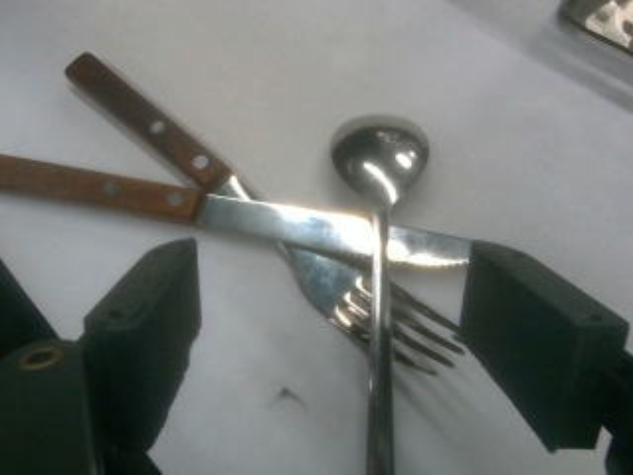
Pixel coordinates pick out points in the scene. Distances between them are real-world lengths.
What's the distance between pixel [562, 357] and pixel [256, 145]? Roughly is fine. Tell me briefly.
That's roughly 5 inches.

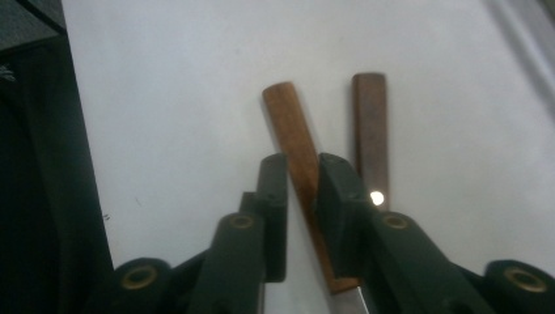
What's the distance between pixel [414, 169] and pixel [187, 240]? Roughly is fine. Tell me briefly.
That's roughly 4 inches.

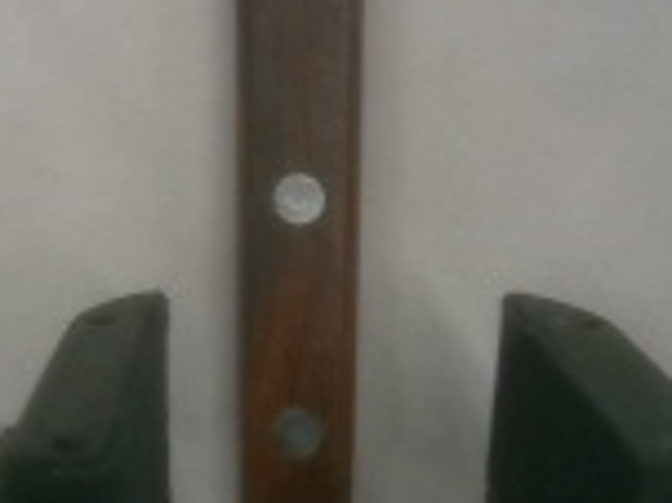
What's the distance between pixel [629, 318] and pixel [562, 376]? Roughly is fine. Tell me briefly.
That's roughly 2 inches.

